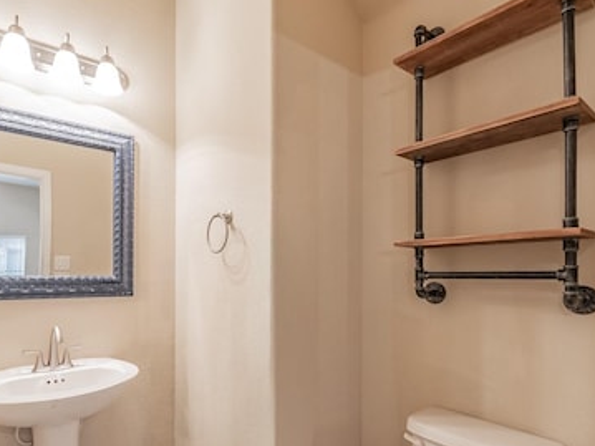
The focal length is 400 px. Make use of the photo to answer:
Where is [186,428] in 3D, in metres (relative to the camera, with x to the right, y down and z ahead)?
(-0.54, 0.99, 1.73)

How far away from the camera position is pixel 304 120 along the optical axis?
154 centimetres

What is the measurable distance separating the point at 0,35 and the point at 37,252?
0.85 metres

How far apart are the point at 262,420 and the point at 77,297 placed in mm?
948

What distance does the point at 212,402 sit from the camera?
62.5 inches

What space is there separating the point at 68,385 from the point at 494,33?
6.28 ft

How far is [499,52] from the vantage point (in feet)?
4.89

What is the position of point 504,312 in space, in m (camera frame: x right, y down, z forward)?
(0.65, 0.30, 1.36)

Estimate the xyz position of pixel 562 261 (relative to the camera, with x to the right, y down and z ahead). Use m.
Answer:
(0.76, 0.13, 1.28)

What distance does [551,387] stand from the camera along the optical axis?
124 centimetres

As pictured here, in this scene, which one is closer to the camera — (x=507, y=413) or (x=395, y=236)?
(x=507, y=413)

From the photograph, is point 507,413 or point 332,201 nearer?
point 507,413

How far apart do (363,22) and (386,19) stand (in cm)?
11

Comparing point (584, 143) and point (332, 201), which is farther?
point (332, 201)

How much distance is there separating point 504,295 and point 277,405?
2.72 feet

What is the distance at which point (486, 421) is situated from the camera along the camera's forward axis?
132 cm

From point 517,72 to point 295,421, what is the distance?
4.51 ft

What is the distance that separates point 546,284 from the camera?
1.30 metres

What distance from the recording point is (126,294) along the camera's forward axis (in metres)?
1.71

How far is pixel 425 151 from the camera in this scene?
1.48m

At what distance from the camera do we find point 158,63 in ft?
6.50
